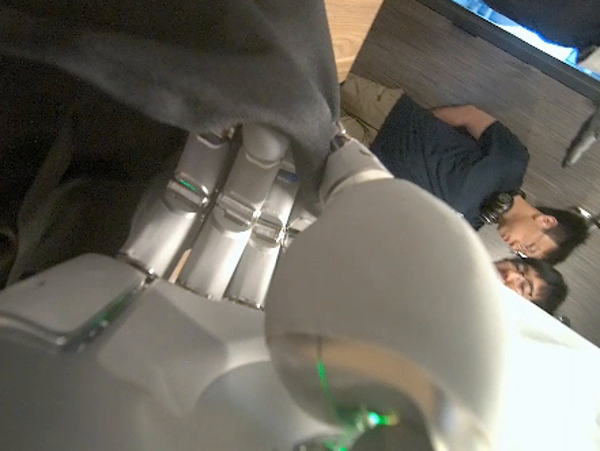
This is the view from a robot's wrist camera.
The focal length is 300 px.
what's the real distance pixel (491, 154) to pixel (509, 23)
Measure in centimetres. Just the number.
54.0

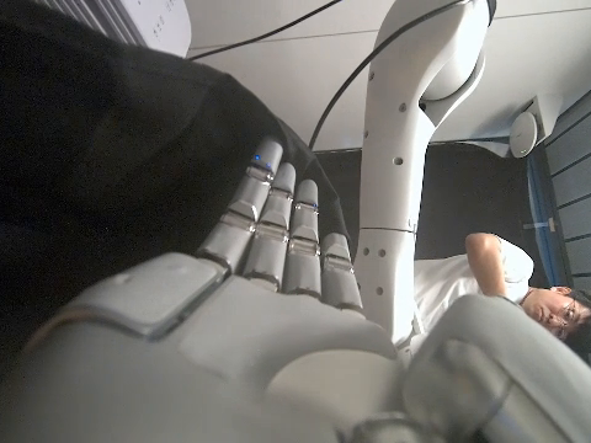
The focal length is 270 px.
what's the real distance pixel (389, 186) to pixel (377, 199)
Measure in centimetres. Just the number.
1.7

